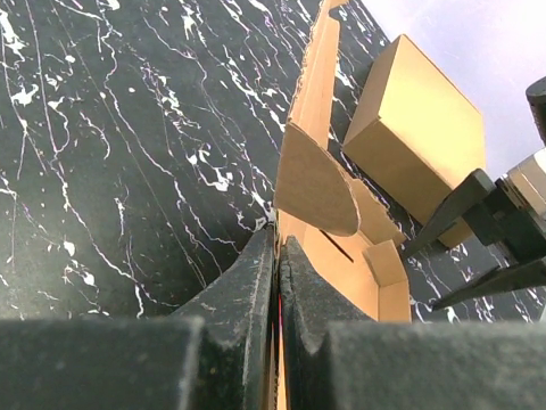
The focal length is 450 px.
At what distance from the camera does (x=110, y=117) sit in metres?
0.328

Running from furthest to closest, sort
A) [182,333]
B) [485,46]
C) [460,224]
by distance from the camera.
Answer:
[485,46], [460,224], [182,333]

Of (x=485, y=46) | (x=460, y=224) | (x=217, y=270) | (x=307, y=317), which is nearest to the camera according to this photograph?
(x=307, y=317)

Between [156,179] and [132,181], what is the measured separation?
19 millimetres

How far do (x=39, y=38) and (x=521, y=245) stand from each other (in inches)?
15.97

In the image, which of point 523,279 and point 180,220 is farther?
point 523,279

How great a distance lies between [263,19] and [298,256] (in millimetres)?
482

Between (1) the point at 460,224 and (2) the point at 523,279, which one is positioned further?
(1) the point at 460,224

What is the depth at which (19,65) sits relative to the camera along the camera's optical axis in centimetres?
30.3

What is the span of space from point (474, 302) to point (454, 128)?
223 millimetres

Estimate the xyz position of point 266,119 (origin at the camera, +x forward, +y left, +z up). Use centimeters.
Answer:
(44.4, 0.6, 8.6)

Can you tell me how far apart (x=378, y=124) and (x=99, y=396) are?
1.506 feet

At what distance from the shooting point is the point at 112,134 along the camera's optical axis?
32.2 cm

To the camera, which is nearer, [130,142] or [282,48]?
[130,142]

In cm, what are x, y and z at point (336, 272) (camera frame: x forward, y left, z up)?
(37.1, -5.2, -5.6)

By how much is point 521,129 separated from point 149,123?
638mm

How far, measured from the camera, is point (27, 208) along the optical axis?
0.261 metres

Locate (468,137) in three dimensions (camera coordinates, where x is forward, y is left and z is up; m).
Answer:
(0.591, -0.263, 0.091)

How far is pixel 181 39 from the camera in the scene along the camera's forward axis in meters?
0.424

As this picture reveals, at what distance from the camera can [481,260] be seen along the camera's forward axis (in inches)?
22.88

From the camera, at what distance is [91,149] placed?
30.7 cm

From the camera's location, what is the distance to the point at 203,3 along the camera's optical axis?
0.475 metres

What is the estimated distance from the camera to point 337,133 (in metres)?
0.513
